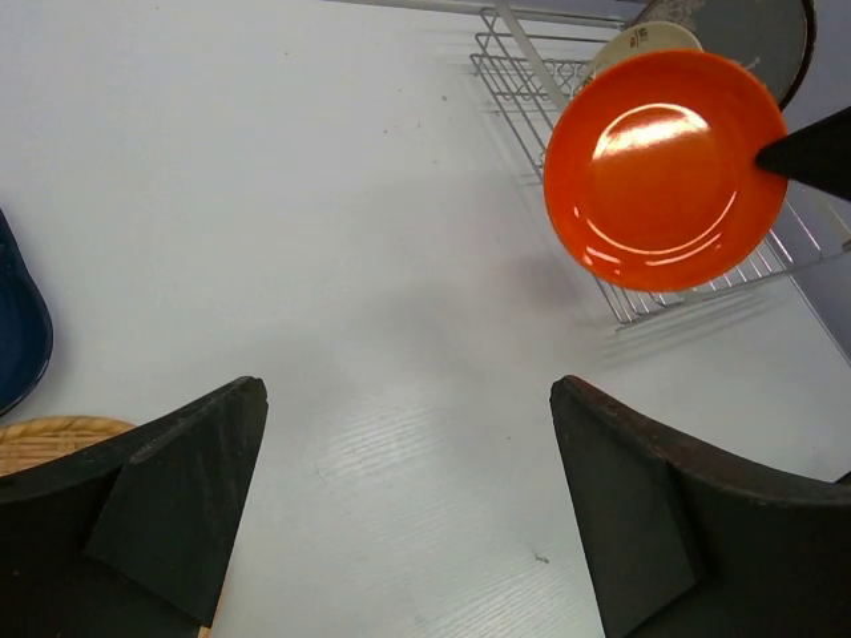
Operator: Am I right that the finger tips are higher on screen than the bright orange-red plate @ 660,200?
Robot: nope
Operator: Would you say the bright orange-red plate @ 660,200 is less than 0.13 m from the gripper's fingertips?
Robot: nope
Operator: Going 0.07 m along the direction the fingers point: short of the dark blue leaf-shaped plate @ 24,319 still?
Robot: yep
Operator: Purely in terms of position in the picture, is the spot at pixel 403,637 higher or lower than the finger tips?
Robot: lower
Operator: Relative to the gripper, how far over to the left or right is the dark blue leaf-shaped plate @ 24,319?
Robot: 0.243 m to the left
